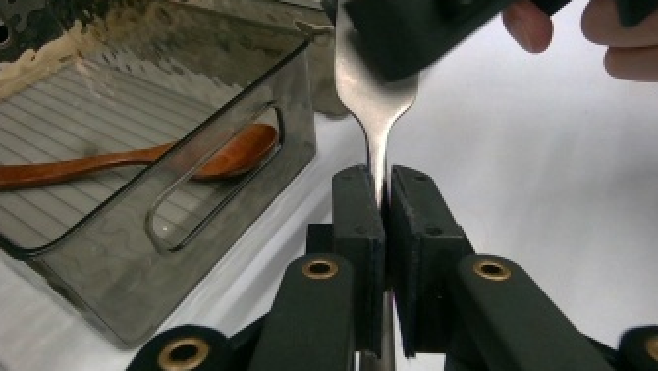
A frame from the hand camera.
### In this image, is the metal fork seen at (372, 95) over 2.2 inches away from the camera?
Yes.

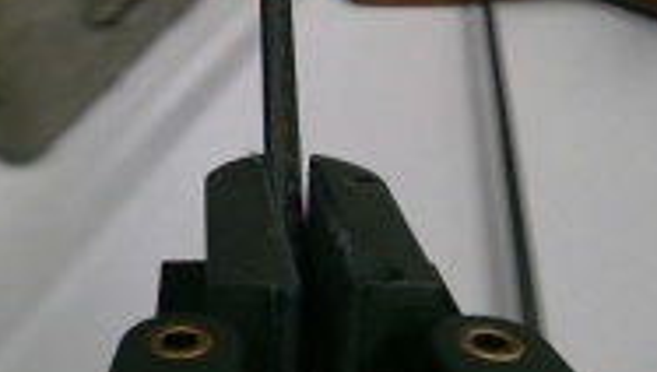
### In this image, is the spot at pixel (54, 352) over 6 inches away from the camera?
Yes.

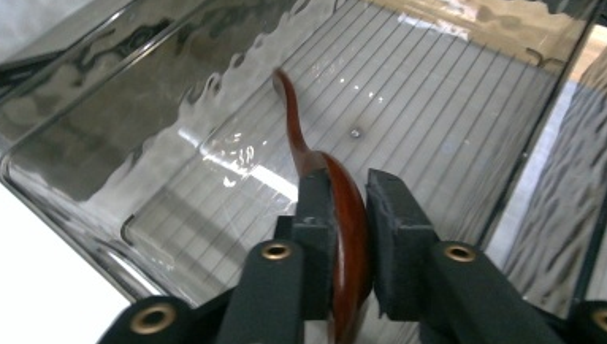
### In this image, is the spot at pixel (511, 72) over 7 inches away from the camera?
Yes.

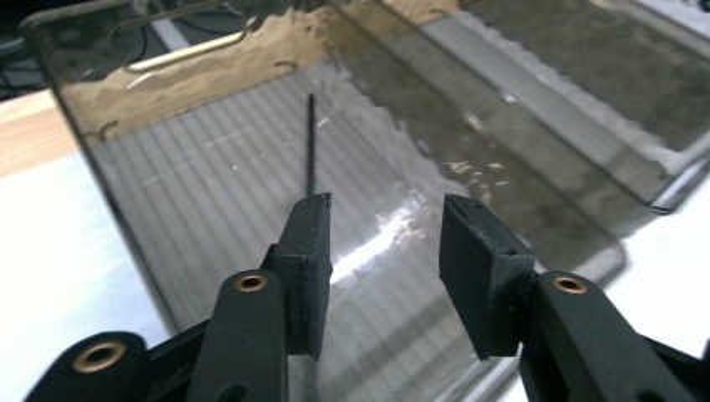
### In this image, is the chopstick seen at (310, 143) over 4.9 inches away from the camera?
Yes.

